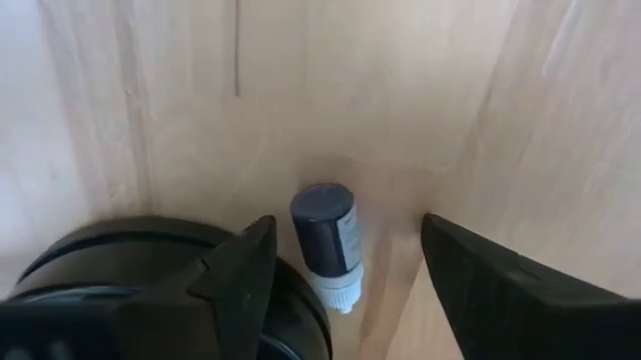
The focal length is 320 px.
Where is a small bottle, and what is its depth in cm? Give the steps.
Pixel: (324, 206)
Endpoints: (302, 254), (360, 243)
Apparent span = √((360 − 302)² + (254 − 243)²) = 59 px
Physical span ≈ 1.8 cm
Depth = focal length × physical span ÷ apparent span = 320 × 1.8 ÷ 59 = 9.8 cm
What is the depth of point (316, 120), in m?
0.087
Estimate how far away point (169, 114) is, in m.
0.087
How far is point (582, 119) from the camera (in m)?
0.085
